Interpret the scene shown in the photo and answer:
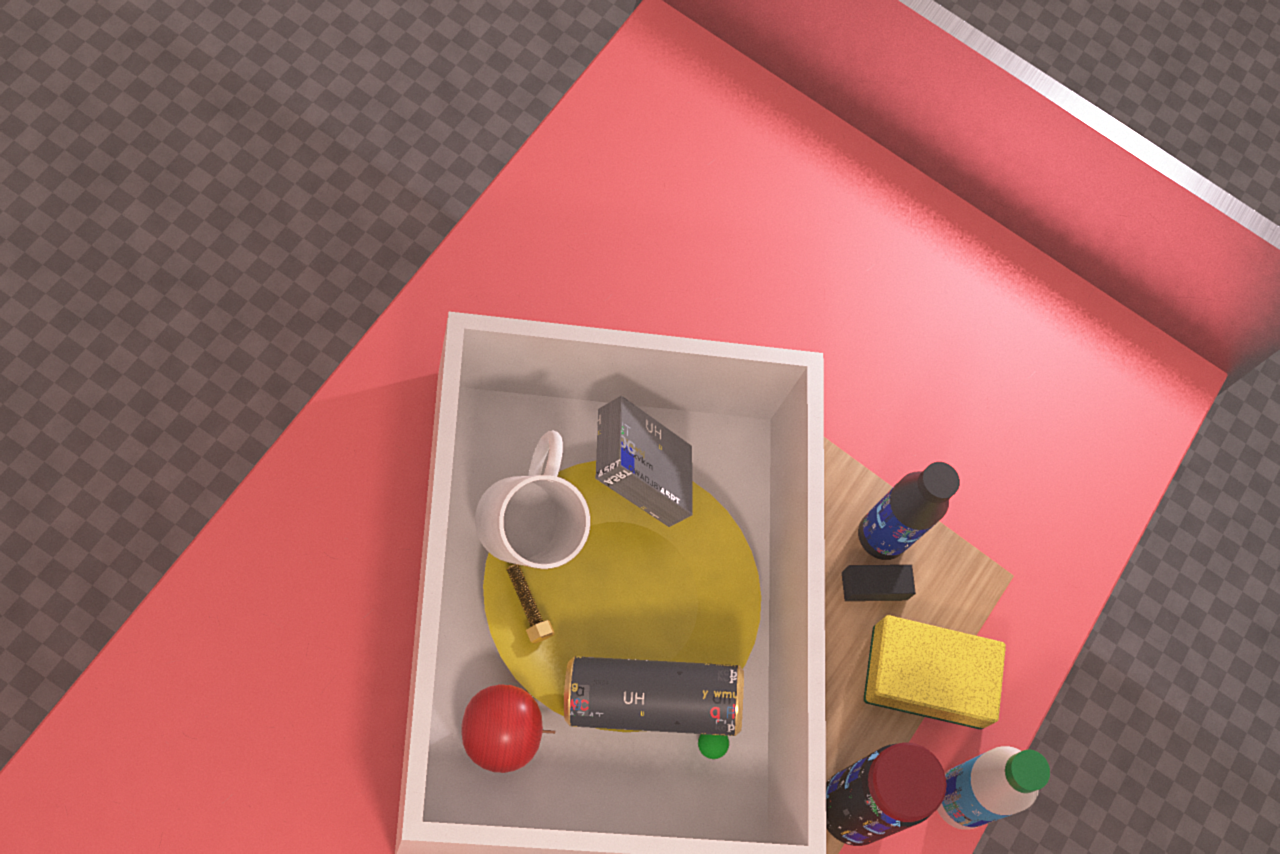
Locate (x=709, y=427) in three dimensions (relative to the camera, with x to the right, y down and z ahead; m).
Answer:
(0.059, 0.000, 1.394)

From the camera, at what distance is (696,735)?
4.249 feet

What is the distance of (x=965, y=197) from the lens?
152.6cm

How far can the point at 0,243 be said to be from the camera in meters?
2.06

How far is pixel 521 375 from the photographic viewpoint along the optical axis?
1.34m

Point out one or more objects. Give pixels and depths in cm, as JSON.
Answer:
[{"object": "can", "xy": [654, 696], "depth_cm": 121.4}, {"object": "sponge", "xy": [935, 672], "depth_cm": 131.7}]

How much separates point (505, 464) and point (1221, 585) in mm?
1244

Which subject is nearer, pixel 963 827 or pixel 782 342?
pixel 963 827

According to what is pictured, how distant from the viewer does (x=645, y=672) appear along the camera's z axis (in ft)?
4.01

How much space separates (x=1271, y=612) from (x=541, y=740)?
1.31 meters

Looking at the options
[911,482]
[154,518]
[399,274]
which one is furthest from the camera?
[399,274]

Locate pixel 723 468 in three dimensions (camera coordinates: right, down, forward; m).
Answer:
(0.071, 0.035, 1.383)

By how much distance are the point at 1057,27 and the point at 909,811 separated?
1654 millimetres

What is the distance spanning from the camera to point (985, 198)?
1511 millimetres

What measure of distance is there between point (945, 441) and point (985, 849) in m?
0.78

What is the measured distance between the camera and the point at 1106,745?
2.08 meters

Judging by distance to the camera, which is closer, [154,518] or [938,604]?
[938,604]

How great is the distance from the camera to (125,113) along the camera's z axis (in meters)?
2.15
